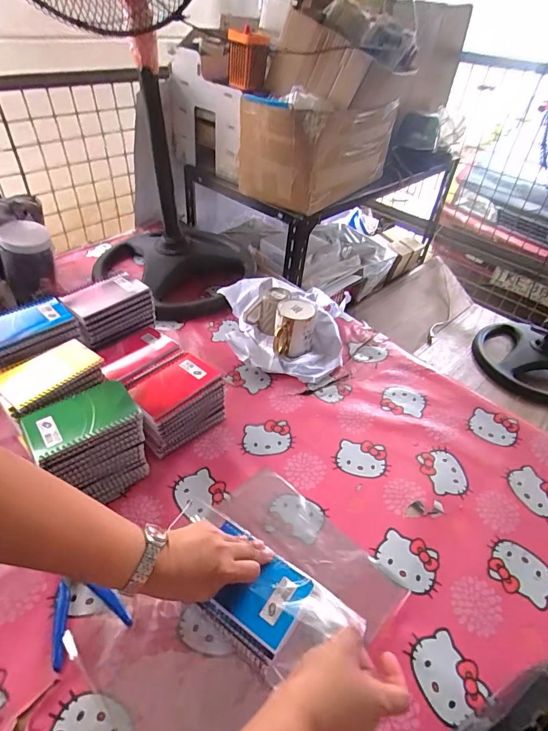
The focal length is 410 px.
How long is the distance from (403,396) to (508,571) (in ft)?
1.06

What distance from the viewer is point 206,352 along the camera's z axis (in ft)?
2.69

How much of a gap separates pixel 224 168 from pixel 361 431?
0.87 meters

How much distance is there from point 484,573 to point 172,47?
1.21 metres

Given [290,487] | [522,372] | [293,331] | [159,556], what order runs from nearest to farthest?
[159,556]
[290,487]
[293,331]
[522,372]

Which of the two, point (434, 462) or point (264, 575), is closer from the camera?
point (264, 575)

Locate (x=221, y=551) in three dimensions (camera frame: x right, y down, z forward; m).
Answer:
(-0.055, 0.193, 0.422)

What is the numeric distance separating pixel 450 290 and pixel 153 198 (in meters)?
1.18

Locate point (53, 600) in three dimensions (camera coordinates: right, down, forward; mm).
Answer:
(-264, 282, 485)

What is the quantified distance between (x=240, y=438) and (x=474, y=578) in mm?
387

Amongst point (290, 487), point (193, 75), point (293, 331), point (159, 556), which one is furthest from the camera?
point (193, 75)

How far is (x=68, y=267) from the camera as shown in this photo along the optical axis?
1.04 m

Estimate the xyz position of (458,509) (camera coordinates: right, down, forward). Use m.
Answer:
(0.276, 0.215, 0.607)

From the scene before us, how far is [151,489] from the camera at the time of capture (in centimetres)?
59.8

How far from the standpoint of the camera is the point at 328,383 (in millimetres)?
781

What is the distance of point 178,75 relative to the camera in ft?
3.32

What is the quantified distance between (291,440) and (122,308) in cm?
37.4

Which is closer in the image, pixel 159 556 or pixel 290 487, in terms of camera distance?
pixel 159 556

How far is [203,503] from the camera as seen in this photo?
0.59 meters

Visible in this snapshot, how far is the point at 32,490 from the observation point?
343 millimetres

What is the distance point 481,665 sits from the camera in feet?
1.53

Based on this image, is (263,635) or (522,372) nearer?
(263,635)

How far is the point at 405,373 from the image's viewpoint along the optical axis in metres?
0.81
